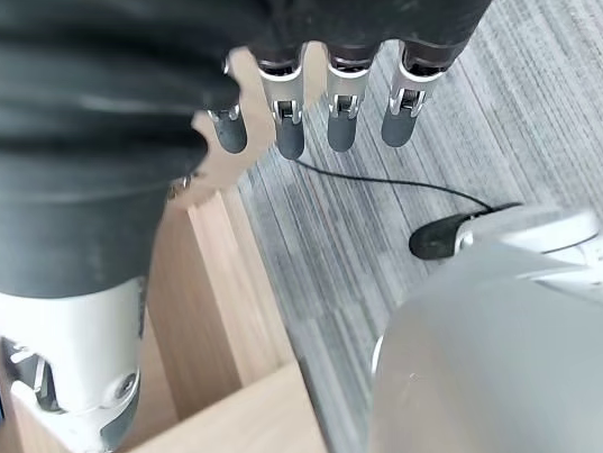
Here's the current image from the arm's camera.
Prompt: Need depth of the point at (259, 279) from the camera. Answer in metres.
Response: Estimated at 0.775 m.

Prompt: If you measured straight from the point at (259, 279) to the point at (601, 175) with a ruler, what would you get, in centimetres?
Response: Estimated: 59.9 cm.

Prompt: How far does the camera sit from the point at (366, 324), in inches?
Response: That's 27.2 in.

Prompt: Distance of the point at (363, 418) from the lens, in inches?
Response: Close to 27.3 in.

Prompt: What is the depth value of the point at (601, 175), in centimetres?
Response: Somewhere near 53.2 cm.

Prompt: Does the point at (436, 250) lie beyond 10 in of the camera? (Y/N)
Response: Y

